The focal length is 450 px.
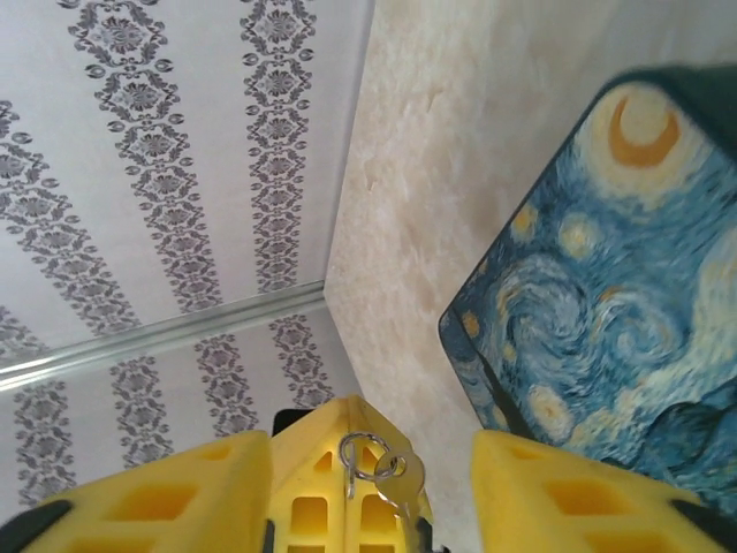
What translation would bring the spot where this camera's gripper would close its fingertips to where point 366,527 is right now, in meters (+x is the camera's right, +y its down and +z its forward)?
(-0.001, 0.033, 0.032)

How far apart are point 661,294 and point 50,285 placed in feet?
2.223

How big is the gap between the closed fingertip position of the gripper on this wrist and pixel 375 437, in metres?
0.037

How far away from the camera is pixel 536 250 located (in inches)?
6.49

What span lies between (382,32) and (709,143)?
0.336 meters

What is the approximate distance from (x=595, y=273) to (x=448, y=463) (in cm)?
39.4

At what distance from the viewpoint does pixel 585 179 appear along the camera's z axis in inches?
5.37

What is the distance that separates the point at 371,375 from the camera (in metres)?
0.669

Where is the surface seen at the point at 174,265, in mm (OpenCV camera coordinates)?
(-281, -23, 654)

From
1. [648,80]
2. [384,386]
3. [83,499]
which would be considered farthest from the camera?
[384,386]

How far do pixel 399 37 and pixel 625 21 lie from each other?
208 millimetres

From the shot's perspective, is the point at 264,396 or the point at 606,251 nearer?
the point at 606,251

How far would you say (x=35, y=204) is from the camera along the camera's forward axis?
1.553 feet

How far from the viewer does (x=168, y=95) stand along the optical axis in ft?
1.401

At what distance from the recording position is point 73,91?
0.390 m

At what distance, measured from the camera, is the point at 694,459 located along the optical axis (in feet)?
0.416

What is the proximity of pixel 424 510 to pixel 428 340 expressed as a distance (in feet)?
1.070

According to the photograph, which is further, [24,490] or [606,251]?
[24,490]

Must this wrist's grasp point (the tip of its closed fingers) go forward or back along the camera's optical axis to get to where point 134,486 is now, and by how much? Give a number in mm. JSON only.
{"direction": "back", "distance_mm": 23}

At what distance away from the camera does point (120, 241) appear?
56.8 centimetres

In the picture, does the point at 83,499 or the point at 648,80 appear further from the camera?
the point at 648,80

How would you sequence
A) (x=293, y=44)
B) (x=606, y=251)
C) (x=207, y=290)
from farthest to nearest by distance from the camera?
1. (x=207, y=290)
2. (x=293, y=44)
3. (x=606, y=251)

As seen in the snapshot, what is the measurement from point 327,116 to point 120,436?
1.874ft

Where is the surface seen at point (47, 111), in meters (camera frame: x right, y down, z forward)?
(-0.284, -0.150, 0.396)

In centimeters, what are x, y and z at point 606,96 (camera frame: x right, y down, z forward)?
(6.5, -5.1, 12.3)

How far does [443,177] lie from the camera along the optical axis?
0.351 m

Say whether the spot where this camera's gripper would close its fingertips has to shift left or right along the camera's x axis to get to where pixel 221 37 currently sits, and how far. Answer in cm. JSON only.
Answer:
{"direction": "left", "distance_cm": 13.1}
